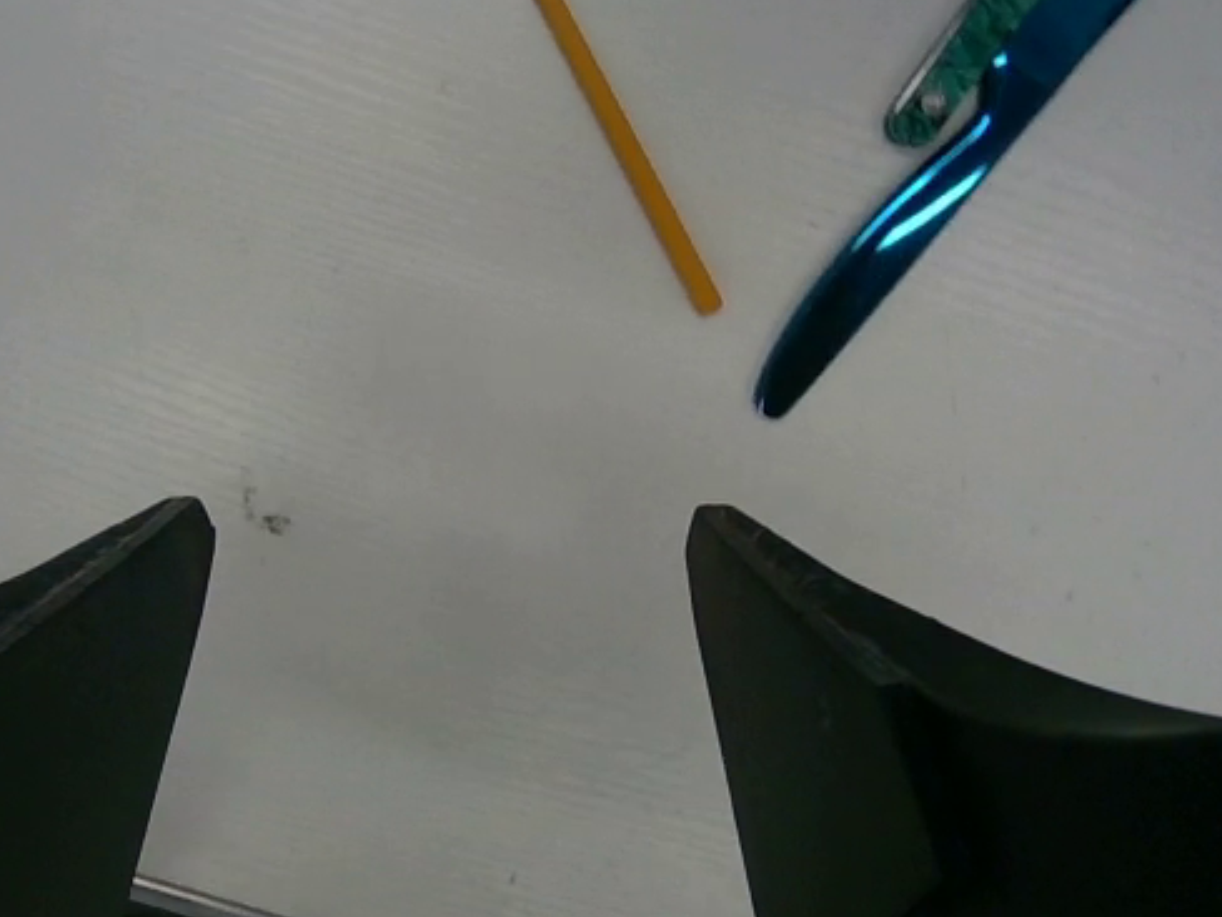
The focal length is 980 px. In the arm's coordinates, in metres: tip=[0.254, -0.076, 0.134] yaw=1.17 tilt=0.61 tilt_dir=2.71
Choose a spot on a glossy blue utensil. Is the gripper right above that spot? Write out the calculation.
Glossy blue utensil: at (942, 209)
Going straight down, the gripper lands at: (453, 356)
Error right in the image ~ 0.127 m
Error up in the image ~ 0.040 m
Image right, in the arm's axes = (cos(yaw), sin(yaw)) = (cos(1.17), sin(1.17)) = (0.390, 0.921)
Image up, in the arm's axes = (-sin(yaw), cos(yaw)) = (-0.921, 0.390)
Move = error right * image right + error up * image up = 0.127 * (0.390, 0.921) + 0.040 * (-0.921, 0.390) = (0.013, 0.133) m
Target = tip + move = (0.254, -0.076) + (0.013, 0.133) = (0.267, 0.057) m
Length of the move = sqrt(0.013**2 + 0.133**2) = 0.134 m
Lined up (within 0.02 m)? 0.134 >= 0.02, so no
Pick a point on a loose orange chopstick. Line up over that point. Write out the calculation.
Loose orange chopstick: at (572, 48)
Going straight down, the gripper lands at: (453, 356)
Error right in the image ~ 0.030 m
Error up in the image ~ 0.078 m
Image right, in the arm's axes = (cos(yaw), sin(yaw)) = (cos(1.17), sin(1.17)) = (0.390, 0.921)
Image up, in the arm's axes = (-sin(yaw), cos(yaw)) = (-0.921, 0.390)
Move = error right * image right + error up * image up = 0.030 * (0.390, 0.921) + 0.078 * (-0.921, 0.390) = (-0.060, 0.058) m
Target = tip + move = (0.254, -0.076) + (-0.060, 0.058) = (0.194, -0.018) m
Length of the move = sqrt((-0.060)**2 + 0.058**2) = 0.083 m
Lined up to begin with (within 0.02 m)? 0.083 >= 0.02, so no
